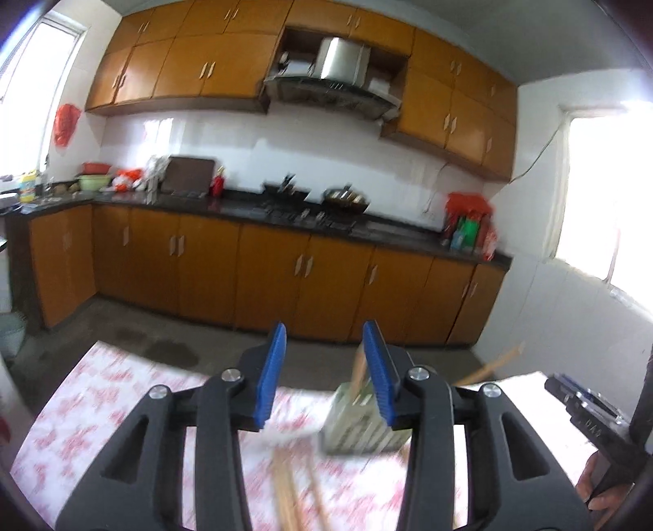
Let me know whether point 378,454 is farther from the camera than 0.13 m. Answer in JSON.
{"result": true}
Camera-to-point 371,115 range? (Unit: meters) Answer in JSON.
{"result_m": 1.61}
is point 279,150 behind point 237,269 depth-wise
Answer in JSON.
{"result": true}
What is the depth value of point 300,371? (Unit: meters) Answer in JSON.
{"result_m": 1.35}
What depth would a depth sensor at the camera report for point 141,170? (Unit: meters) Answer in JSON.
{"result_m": 1.57}
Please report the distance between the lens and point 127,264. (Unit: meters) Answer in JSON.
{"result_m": 1.28}
